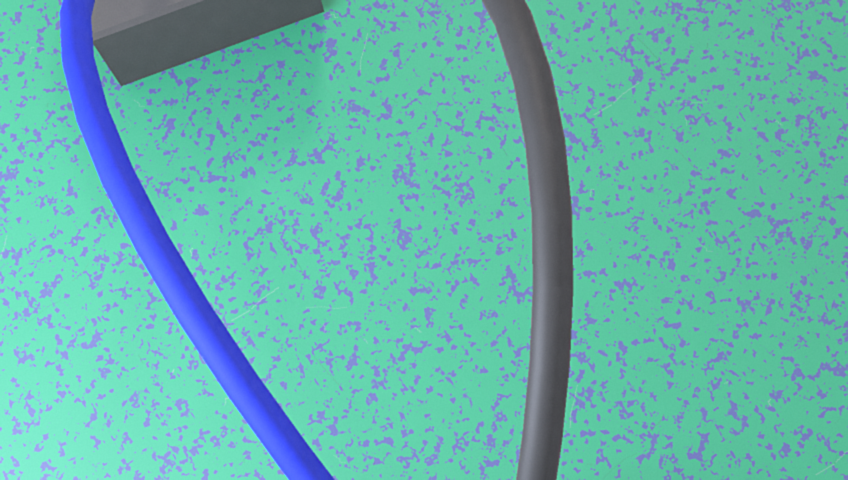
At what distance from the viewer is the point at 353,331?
785 millimetres

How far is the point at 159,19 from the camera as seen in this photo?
752mm

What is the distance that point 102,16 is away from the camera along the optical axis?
2.453 feet

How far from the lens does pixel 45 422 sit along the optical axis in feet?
2.566

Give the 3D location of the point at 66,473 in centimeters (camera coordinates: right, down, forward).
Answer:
(-13.8, 9.0, 77.8)

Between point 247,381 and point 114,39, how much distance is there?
0.868ft

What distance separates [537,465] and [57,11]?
1.280 feet

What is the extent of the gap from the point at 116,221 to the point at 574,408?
195 millimetres

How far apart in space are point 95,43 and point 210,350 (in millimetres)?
255

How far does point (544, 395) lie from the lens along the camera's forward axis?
498 mm

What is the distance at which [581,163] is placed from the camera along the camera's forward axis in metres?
0.795

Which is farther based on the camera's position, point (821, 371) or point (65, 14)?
point (821, 371)

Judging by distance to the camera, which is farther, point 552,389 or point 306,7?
point 306,7

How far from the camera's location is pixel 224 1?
0.759 metres

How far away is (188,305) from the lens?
0.530 meters

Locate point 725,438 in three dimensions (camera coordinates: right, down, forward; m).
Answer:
(0.116, 0.076, 0.771)

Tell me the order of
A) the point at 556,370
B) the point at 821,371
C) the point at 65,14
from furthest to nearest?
1. the point at 821,371
2. the point at 65,14
3. the point at 556,370

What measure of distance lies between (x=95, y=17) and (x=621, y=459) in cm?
26.0

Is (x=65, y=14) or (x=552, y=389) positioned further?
(x=65, y=14)

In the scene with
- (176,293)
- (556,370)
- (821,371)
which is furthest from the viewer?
(821,371)

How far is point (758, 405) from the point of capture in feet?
2.538

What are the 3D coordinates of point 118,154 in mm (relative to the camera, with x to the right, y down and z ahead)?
(-84, -23, 552)

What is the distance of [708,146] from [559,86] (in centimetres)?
6.4
